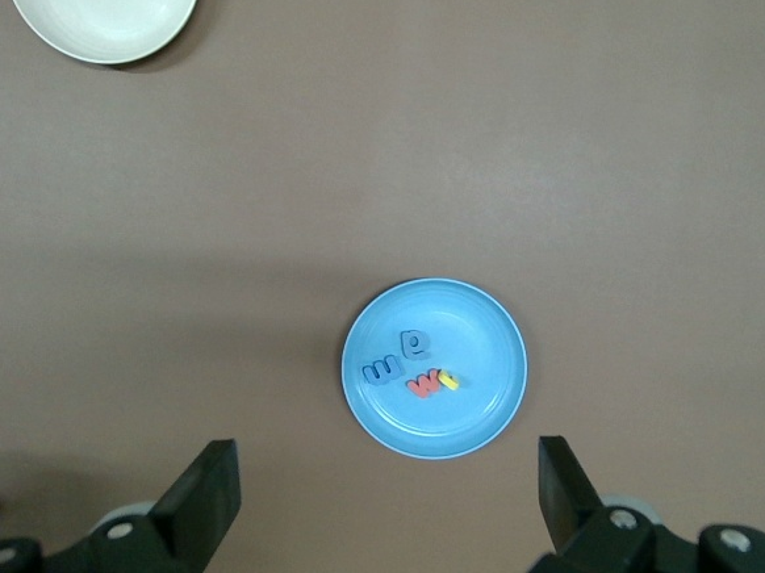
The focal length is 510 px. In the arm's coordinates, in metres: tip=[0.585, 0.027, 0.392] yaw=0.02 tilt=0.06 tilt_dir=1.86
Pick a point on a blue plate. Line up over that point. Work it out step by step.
Blue plate: pixel (427, 326)
Going straight down, the gripper lands at: (416, 294)
Offset right in the picture ≈ 0.012 m
Offset up in the picture ≈ -0.036 m
Picture right, in the arm's axes = (cos(yaw), sin(yaw)) = (cos(0.02), sin(0.02)) = (1.000, 0.020)
Picture up, in the arm's axes = (-sin(yaw), cos(yaw)) = (-0.020, 1.000)
Move = offset right · picture right + offset up · picture up = 0.012 · (1.000, 0.020) + (-0.036) · (-0.020, 1.000) = (0.013, -0.036) m
New position = tip + move = (0.585, 0.027) + (0.013, -0.036) = (0.598, -0.009) m
Distance to move = √(0.013² + (-0.036)²) = 0.038 m
Lined up to begin with (within 0.02 m)? 0.038 ≥ 0.02, so no
